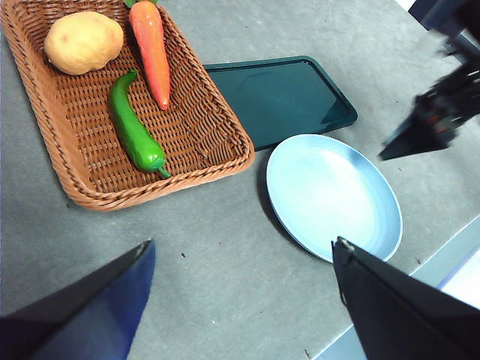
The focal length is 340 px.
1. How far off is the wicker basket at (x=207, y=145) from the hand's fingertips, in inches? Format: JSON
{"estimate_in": 11.8}
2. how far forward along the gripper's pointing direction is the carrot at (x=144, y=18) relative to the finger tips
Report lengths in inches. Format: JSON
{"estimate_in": 14.4}
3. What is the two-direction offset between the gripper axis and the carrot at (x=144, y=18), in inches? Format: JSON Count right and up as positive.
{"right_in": -5.0, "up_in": 4.4}
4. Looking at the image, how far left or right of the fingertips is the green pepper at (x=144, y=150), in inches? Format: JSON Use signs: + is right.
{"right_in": -4.2}
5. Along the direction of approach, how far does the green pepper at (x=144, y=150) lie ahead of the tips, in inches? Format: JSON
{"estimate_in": 9.3}
